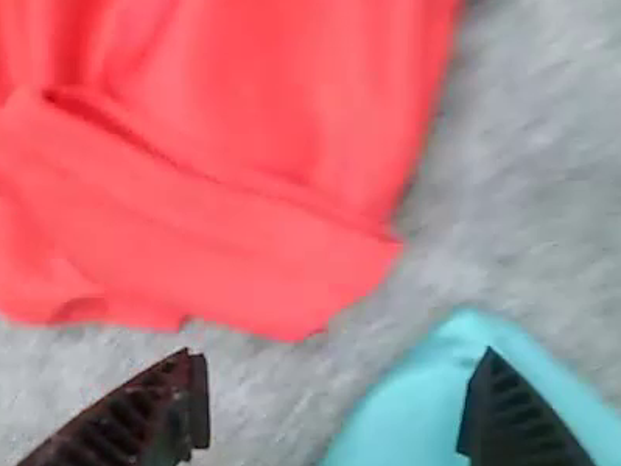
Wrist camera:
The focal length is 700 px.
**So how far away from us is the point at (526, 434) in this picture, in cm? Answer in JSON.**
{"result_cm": 10.6}

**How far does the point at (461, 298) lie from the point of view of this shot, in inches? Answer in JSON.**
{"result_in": 9.7}

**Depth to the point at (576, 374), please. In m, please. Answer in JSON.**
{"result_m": 0.260}

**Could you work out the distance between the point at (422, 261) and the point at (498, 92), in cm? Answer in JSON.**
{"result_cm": 5.7}

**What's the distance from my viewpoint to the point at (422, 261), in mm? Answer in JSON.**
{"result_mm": 239}

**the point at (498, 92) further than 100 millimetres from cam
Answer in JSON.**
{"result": true}

